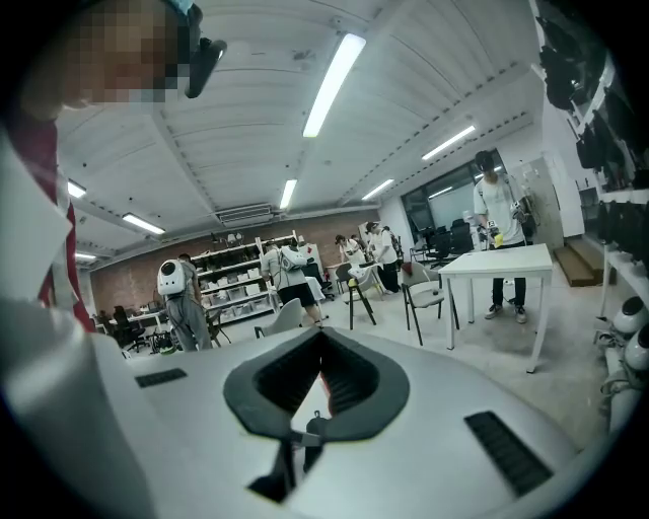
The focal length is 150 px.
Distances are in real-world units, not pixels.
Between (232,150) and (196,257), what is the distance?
9.135ft

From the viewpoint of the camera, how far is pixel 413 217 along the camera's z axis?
4.746m

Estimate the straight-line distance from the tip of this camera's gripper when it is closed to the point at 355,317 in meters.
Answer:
2.547

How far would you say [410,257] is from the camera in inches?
185.84

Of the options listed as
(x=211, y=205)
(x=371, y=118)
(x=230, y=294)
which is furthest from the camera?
(x=230, y=294)

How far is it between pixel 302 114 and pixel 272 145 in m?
0.685

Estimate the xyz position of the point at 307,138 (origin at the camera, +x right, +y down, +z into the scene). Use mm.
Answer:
(-247, -1785, 2027)

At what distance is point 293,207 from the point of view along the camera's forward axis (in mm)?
4609

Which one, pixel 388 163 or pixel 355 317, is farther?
pixel 388 163

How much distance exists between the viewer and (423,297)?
4.548ft

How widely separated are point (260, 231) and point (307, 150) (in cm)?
283.9

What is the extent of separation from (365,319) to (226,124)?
10.818ft

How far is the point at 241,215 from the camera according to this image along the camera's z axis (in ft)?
11.799

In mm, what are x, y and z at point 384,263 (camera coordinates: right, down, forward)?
(1212, 188, 2901)

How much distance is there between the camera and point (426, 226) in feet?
14.539

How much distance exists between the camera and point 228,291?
3.351 meters

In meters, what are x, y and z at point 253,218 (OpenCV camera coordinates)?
(-1.922, -0.955, 3.875)

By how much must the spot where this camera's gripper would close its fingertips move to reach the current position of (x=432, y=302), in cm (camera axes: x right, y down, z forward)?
(103.5, 41.2, 112.2)

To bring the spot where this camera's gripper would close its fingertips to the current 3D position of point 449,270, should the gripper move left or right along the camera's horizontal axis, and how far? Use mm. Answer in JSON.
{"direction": "right", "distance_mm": 994}

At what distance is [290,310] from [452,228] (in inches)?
169.38

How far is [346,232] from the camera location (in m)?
5.162

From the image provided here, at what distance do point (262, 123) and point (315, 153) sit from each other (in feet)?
3.734

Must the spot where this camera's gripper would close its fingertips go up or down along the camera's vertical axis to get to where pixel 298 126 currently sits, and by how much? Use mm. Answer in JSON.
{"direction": "up", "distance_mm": 1820}

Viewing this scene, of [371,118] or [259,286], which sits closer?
[371,118]

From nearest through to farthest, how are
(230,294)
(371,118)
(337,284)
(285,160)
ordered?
(371,118) → (285,160) → (230,294) → (337,284)

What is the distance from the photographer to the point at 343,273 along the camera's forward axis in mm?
3651

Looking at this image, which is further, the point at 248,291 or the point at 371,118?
the point at 248,291
